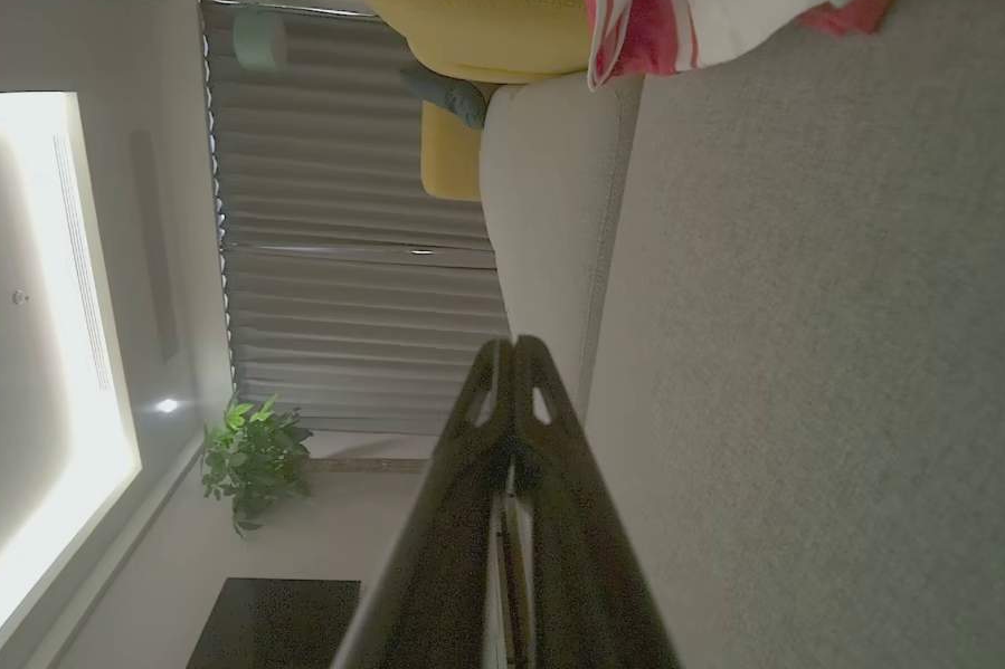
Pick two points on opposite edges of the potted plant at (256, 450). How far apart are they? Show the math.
Real size ≈ 76.7 cm
Opposite edges: (253, 530), (258, 406)
Size in pixels = √((258 - 253)² + (530 - 406)²) = 124 px
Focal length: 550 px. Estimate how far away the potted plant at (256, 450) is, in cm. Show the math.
Depth = focal length · real size / size in pixels = 550 · 76.7 / 124 = 340.2 cm
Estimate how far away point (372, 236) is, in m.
3.835
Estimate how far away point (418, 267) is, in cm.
393.1
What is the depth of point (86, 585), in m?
2.873
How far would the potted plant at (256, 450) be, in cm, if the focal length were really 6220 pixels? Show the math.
Depth = focal length · real size / size in pixels = 6220 · 76.7 / 124 = 3847.4 cm
